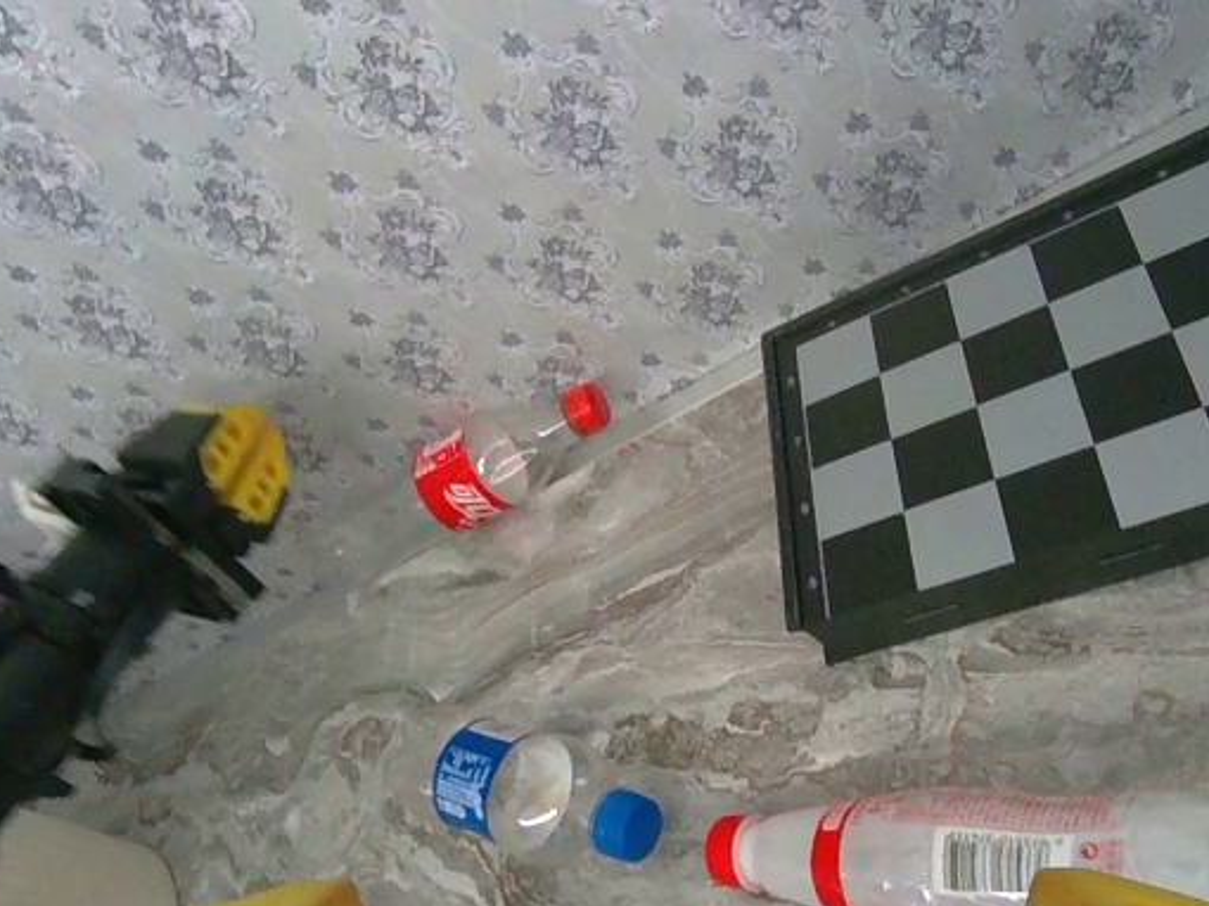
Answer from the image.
Range to the checkerboard at <1181, 366>?
Around 14.0 inches.

Range to the blue-labelled bottle at <527, 793>?
Around 16.9 inches.

Range to the plastic bottle at <932, 866>?
Around 12.1 inches.

Give me the width of the blue-labelled bottle at <527, 793>, please.
Just about 2.1 inches.

